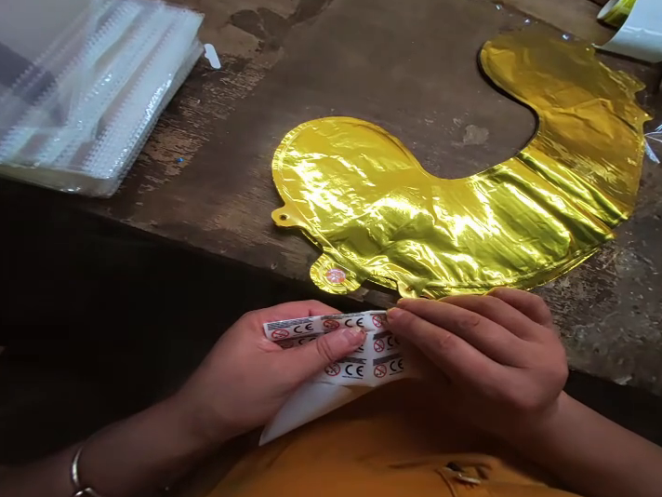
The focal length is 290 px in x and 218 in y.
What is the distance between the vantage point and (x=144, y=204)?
233mm

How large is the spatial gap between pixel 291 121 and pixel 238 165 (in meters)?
0.073

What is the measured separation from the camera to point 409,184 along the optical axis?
0.842ft

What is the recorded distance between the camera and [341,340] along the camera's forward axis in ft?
0.549

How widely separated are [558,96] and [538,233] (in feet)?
0.698

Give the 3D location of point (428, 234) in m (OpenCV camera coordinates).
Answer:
(0.083, -0.016, 0.245)

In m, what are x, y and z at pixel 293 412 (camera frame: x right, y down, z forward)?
(-0.022, 0.133, 0.177)

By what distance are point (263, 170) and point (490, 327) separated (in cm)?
22.4

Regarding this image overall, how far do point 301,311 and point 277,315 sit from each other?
0.015 meters

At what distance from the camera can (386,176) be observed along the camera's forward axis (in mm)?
256

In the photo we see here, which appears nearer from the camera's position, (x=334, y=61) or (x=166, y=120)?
(x=166, y=120)

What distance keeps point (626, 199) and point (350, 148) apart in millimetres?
283

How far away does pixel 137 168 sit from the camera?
24.1 centimetres

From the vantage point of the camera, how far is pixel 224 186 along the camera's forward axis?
0.804ft

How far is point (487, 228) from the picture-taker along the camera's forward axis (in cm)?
25.3

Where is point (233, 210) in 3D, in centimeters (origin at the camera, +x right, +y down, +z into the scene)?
(-7.5, -3.9, 23.9)

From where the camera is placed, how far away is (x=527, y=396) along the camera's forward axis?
12.0 centimetres

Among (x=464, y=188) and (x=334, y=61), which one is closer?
(x=464, y=188)

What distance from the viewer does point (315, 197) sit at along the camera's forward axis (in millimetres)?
240

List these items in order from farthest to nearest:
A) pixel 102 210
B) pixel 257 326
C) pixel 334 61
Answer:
pixel 334 61 → pixel 102 210 → pixel 257 326

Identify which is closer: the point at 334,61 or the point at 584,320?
the point at 584,320

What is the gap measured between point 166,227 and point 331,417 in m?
0.220

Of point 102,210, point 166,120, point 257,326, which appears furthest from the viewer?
point 166,120
